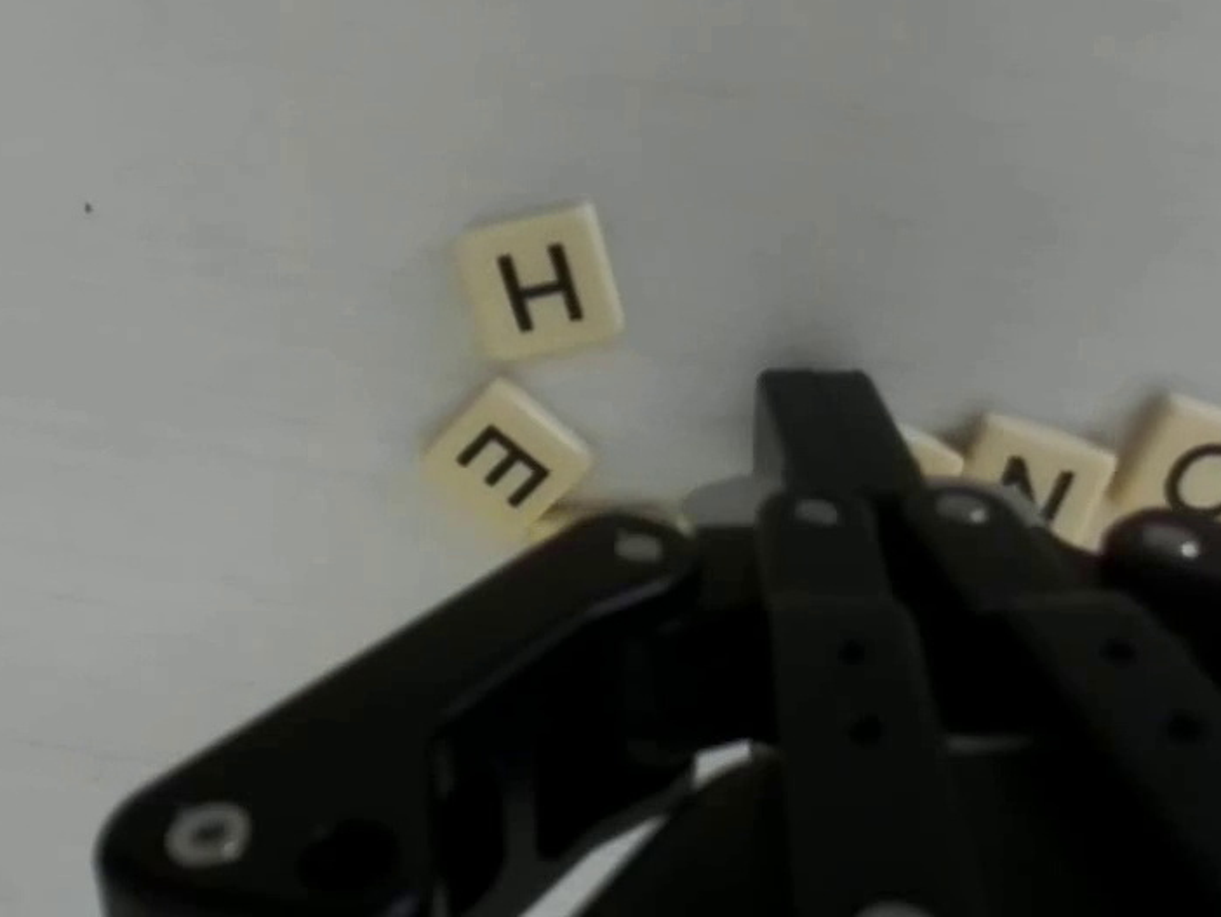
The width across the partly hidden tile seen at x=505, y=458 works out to 0.7 inches.
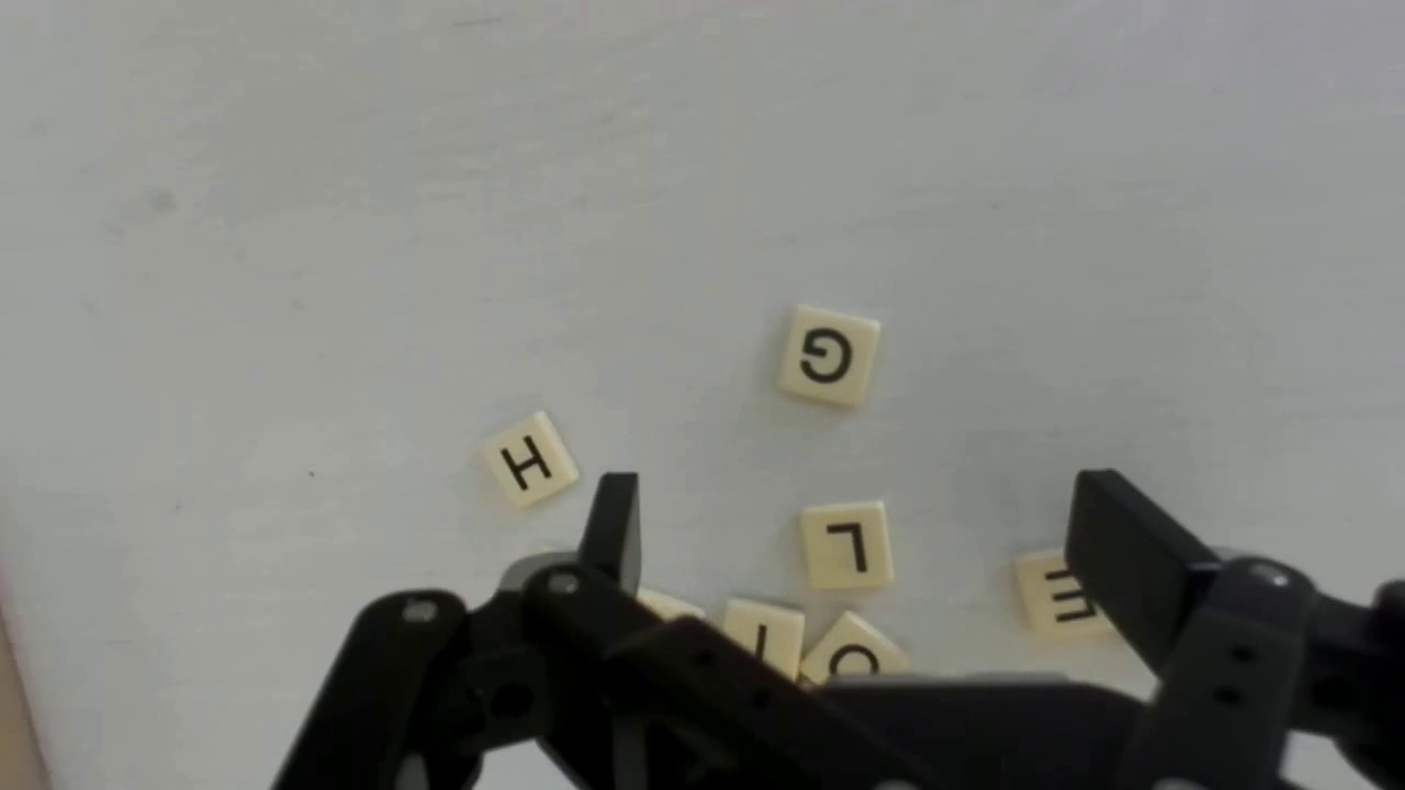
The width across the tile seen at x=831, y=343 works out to 0.7 inches.
